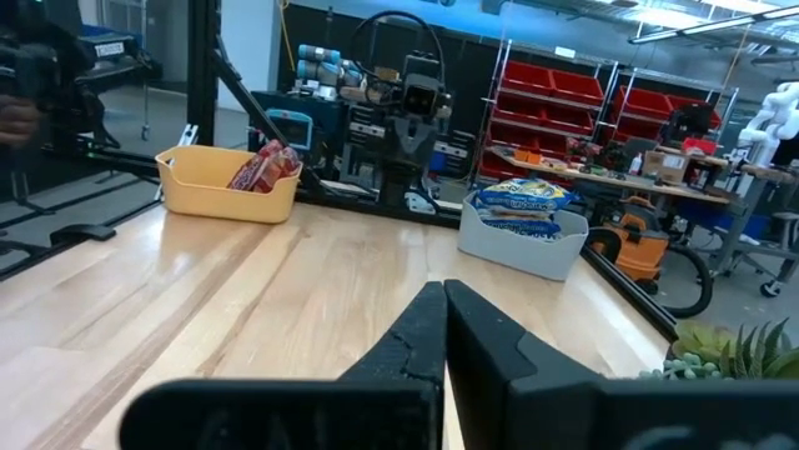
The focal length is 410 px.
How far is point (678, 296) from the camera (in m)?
2.772
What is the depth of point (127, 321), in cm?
35.2
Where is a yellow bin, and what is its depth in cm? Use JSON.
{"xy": [197, 174], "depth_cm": 67.2}
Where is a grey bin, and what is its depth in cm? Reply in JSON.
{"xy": [542, 258], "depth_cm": 60.1}
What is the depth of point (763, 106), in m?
2.855
